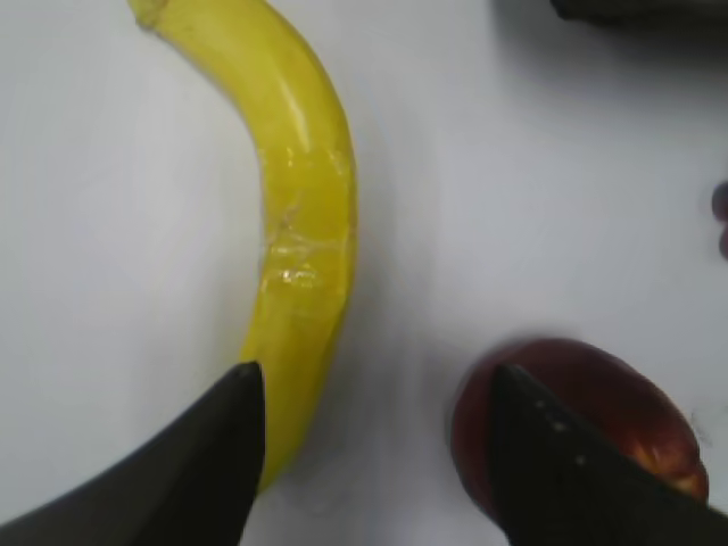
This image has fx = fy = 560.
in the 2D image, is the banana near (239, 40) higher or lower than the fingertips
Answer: The banana near (239, 40) is higher in the 2D image.
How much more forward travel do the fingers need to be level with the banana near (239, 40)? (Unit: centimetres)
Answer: Roughly 9.5 cm.
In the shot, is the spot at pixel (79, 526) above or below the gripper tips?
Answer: In the shot, the spot at pixel (79, 526) is below the gripper tips.
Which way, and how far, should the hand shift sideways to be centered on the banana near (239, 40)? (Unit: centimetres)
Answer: About 4.5 cm to the left.
